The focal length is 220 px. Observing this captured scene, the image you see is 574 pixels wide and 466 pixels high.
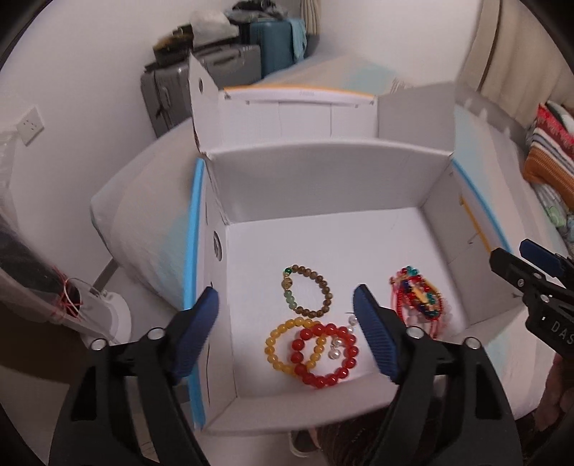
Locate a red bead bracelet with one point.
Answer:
[350,362]

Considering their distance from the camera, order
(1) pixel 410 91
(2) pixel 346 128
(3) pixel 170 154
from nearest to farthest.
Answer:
1. (1) pixel 410 91
2. (3) pixel 170 154
3. (2) pixel 346 128

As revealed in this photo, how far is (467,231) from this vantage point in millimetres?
230

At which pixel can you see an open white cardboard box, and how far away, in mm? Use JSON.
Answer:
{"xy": [323, 179], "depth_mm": 256}

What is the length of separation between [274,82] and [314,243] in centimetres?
65.5

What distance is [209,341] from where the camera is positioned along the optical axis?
0.478 feet

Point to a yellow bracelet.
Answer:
[271,349]

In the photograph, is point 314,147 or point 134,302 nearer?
point 314,147

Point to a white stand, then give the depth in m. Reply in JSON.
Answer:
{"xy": [110, 315], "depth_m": 0.639}

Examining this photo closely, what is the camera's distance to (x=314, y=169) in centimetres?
24.2

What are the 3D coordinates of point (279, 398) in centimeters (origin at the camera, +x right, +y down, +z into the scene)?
(-0.6, 16.1, 17.6)

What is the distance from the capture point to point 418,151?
0.233 meters

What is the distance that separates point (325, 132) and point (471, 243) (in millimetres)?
348

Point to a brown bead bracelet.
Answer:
(325, 286)

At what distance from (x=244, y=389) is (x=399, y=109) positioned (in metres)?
0.515

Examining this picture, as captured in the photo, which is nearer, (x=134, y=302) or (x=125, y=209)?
(x=125, y=209)

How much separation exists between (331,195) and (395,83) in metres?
0.947

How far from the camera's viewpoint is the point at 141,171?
1.181 ft

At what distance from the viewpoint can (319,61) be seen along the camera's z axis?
2.638 feet

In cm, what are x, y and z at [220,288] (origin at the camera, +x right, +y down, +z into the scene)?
(-6.8, 5.5, 22.0)

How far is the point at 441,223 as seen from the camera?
0.943 feet

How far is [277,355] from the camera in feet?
0.692
